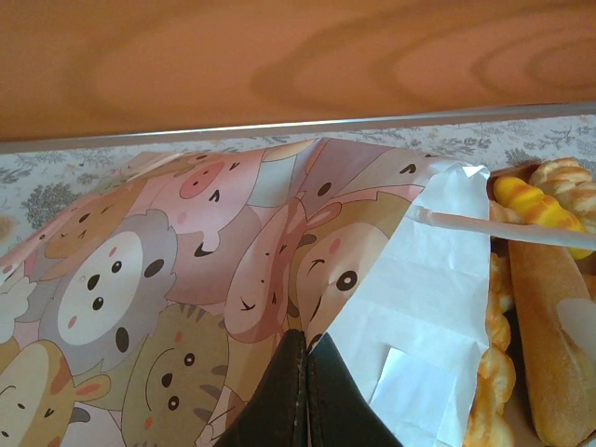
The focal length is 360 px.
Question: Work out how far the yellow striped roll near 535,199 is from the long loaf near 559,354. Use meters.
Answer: Looks like 0.194 meters.

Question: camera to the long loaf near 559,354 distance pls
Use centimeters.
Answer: It's about 29.2 centimeters away.

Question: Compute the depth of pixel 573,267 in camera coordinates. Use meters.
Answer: I'd estimate 0.331 meters.

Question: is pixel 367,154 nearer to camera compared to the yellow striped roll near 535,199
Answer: yes

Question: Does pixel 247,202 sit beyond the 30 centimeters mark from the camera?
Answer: no

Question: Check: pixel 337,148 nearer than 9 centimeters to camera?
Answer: no

